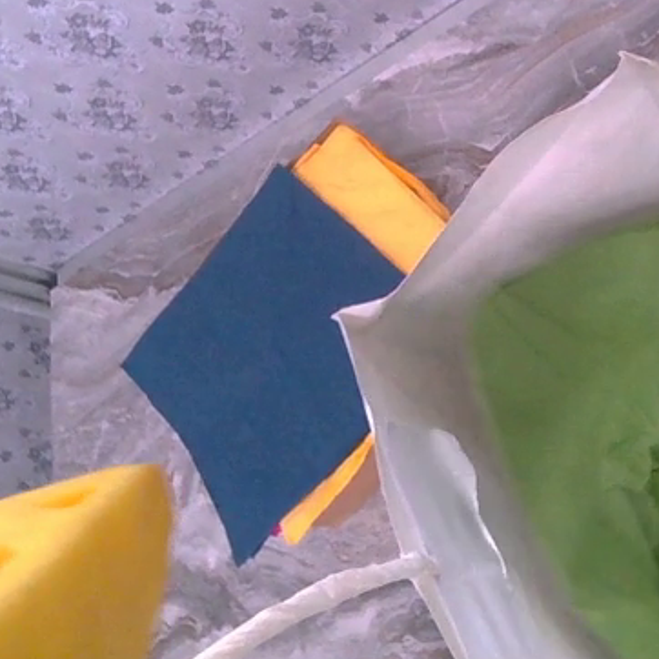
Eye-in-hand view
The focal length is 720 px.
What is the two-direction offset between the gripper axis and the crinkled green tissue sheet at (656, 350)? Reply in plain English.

To line the gripper up with the crinkled green tissue sheet at (656, 350) in its own frame, it should move 77 millimeters right and 71 millimeters down.

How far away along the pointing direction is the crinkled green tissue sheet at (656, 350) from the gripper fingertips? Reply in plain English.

Along the gripper's pointing direction, the crinkled green tissue sheet at (656, 350) lies ahead of the fingertips by 137 millimeters.

